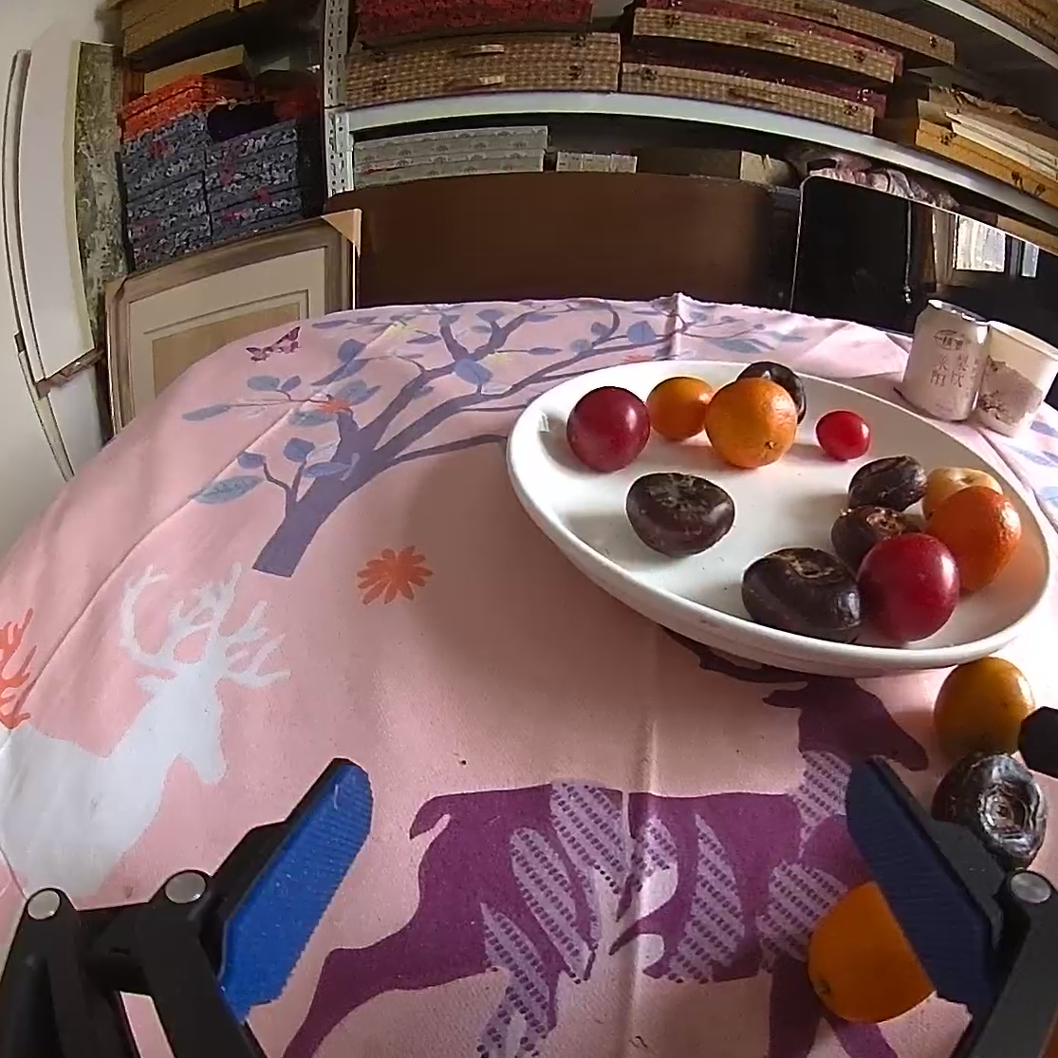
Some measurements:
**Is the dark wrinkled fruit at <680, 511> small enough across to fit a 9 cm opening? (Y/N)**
Y

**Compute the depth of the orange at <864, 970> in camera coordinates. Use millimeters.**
Approx. 102 mm

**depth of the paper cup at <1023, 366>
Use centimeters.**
Approx. 34.8 cm

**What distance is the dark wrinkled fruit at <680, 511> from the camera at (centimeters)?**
Approx. 21.7 cm

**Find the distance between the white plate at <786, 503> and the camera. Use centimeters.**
Approx. 27.1 cm

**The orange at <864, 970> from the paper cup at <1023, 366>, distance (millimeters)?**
Approx. 455 mm

